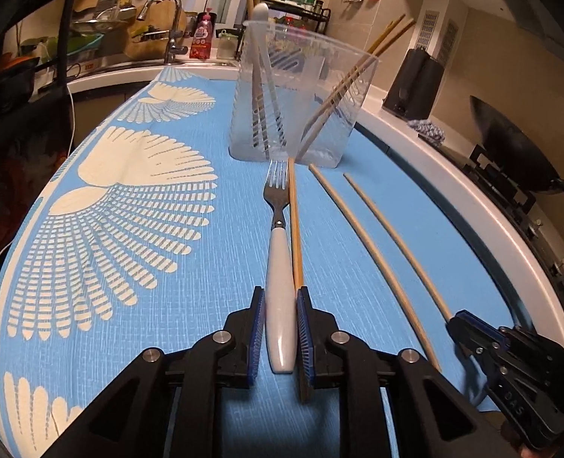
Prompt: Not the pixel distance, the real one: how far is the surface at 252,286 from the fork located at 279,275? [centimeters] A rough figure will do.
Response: 2 centimeters

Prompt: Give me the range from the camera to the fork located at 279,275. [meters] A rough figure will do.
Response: 0.14 meters

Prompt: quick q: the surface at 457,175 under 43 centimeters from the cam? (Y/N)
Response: Y

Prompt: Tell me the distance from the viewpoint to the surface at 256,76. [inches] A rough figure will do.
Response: 7 inches

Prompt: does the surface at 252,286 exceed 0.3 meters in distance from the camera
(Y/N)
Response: N

